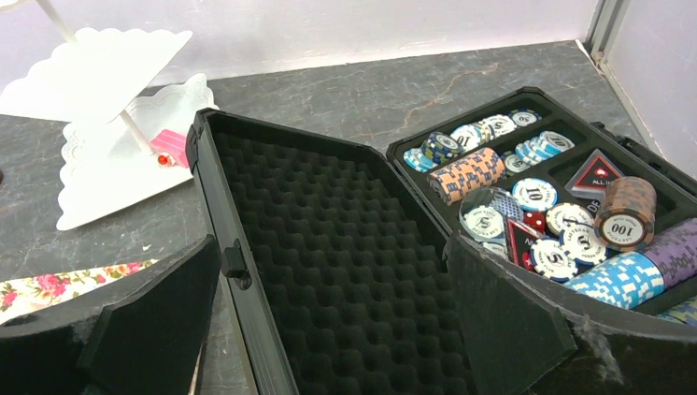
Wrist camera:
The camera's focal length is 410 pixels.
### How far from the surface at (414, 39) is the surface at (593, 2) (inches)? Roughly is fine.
Around 11 in

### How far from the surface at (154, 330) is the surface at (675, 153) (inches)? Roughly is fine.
Around 24 in

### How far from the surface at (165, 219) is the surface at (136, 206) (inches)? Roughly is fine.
Around 2 in

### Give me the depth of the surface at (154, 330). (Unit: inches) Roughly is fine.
Around 4 in

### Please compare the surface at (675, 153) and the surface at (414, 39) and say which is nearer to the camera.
The surface at (675, 153)

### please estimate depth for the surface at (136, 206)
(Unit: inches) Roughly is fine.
Around 21 in

